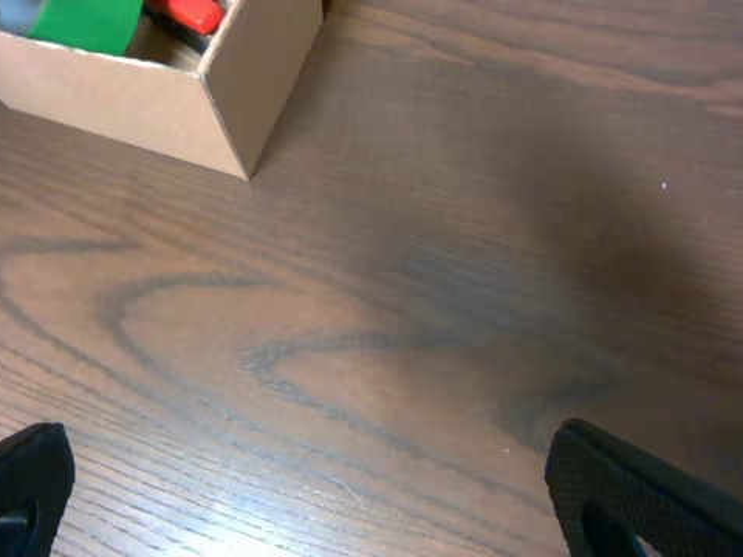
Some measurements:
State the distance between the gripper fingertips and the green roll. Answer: 29.0 cm.
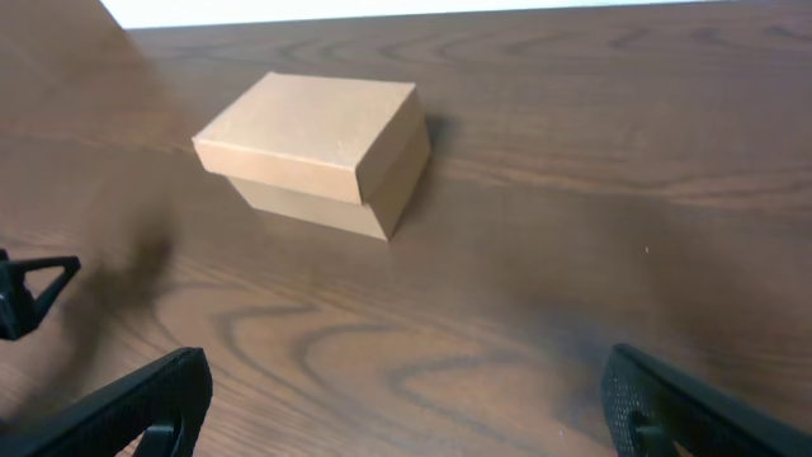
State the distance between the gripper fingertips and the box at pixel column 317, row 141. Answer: 31.3 cm.
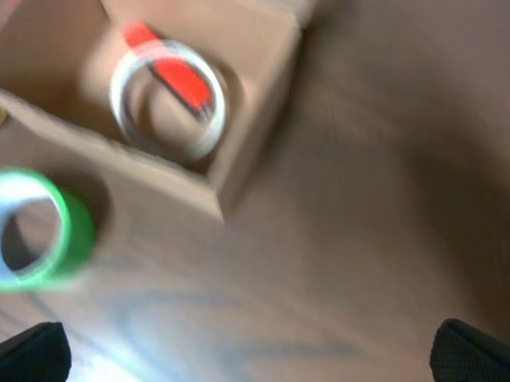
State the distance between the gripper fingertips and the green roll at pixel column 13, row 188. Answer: 28.2 cm.
